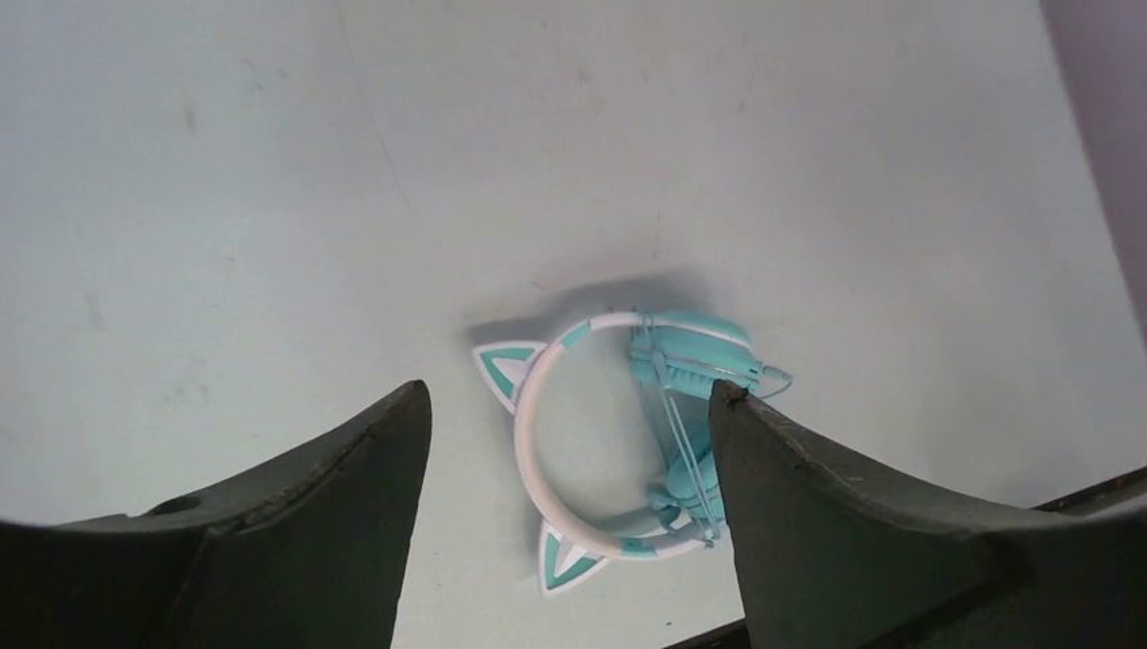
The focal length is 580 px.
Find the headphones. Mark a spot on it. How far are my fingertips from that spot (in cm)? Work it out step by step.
Where the fingertips would meet: at (570, 395), depth ≈ 14.9 cm
Headphones: at (690, 350), depth ≈ 38.8 cm
Forward = object depth - fingertip depth = 38.8 - 14.9 = 23.9 cm
Right of the fingertips ≈ 7.8 cm
Down from the fingertips ≈ -0.1 cm
Total distance = sqrt(forward^2 + right^2 + down^2) = sqrt(23.9^2 + 7.8^2 + (-0.1)^2) = 25.1 cm
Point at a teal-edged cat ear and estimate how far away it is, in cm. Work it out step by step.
Position in the image: (503, 358)
Edge pixels: (472, 351), (526, 377)
Span in the image = sqrt((526 - 472)^2 + (377 - 351)^2) = 60 px
Actual span ≈ 4.1 cm
Distance from the camera = focal length * actual span / span in the image = 580 * 4.1 / 60 = 39.6 cm
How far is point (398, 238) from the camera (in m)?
0.413
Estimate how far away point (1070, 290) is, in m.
0.552
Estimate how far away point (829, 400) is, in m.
0.475
